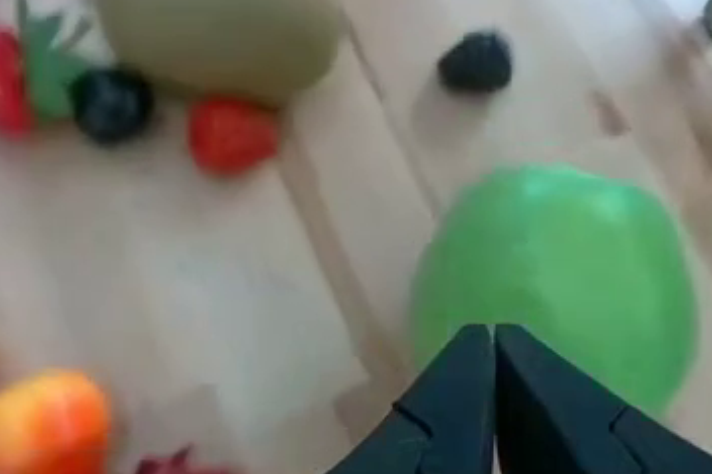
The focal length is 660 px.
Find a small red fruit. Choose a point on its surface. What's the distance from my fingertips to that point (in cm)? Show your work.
Where the fingertips would meet: pixel (508, 362), depth ≈ 10.9 cm
Small red fruit: pixel (229, 126), depth ≈ 20.4 cm
Forward = object depth − fingertip depth = 20.4 − 10.9 = 9.5 cm
Right of the fingertips ≈ -7.7 cm
Down from the fingertips ≈ -5.6 cm
Distance = √(forward² + right² + down²) = √(9.5² + (-7.7)² + (-5.6)²) = 13.4 cm
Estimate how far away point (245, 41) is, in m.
0.19
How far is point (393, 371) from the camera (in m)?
0.21
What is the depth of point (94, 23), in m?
0.21
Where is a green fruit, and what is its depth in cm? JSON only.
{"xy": [219, 19], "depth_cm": 19.1}
